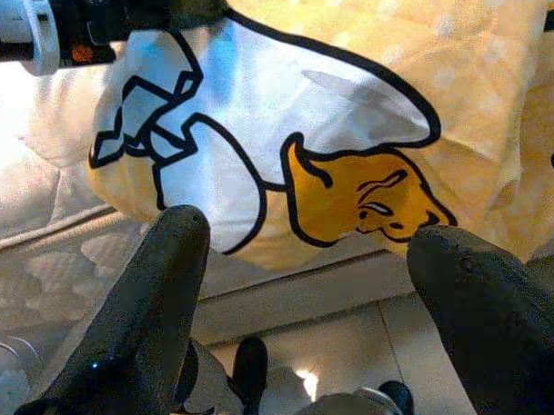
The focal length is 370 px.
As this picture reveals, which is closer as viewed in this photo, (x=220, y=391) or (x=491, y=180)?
(x=491, y=180)

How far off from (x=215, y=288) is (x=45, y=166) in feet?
0.87

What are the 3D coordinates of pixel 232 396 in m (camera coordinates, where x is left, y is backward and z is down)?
(0.074, -0.610, 0.314)

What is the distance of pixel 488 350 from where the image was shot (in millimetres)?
71

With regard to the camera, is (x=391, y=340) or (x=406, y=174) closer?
(x=406, y=174)

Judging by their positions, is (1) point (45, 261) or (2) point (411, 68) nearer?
(2) point (411, 68)

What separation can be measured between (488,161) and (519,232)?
143mm

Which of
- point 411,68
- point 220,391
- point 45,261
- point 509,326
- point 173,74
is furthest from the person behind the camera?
point 220,391

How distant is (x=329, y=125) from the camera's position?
0.730ft

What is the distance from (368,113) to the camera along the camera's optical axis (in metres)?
0.22

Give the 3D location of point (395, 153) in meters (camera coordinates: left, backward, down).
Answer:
(-0.078, -0.241, -0.035)

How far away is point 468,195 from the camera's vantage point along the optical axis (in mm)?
257

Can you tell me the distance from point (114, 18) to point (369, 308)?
0.64 m

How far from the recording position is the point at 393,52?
0.20m

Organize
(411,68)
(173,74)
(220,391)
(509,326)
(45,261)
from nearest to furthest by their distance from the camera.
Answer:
(509,326)
(411,68)
(173,74)
(45,261)
(220,391)

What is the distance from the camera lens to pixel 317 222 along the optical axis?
0.924ft

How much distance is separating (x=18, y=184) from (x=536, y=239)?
469mm

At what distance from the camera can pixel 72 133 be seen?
0.984ft

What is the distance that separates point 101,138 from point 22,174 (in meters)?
0.10

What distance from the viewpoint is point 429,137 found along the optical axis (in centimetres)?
22.5

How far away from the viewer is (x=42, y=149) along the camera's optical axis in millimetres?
310

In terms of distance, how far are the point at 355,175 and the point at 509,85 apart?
103 millimetres

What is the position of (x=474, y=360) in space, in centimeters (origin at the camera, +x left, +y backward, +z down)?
(-4.1, -7.5, 3.1)
